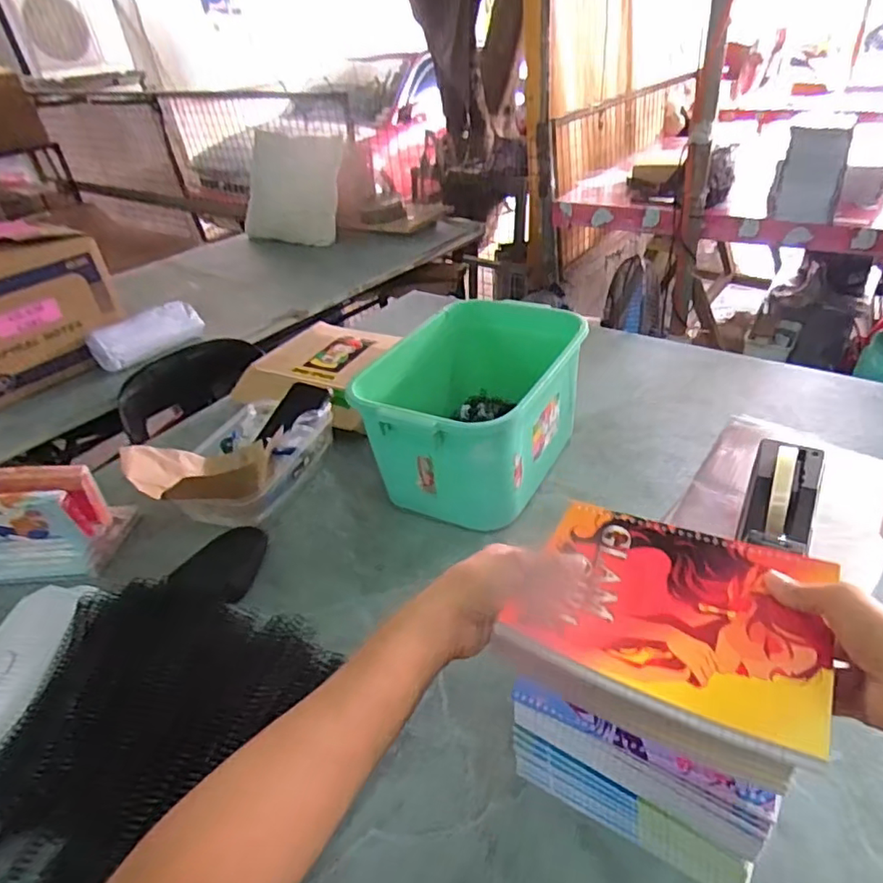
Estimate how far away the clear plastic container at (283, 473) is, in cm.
88.2
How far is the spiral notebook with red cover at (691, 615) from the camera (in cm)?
39.3
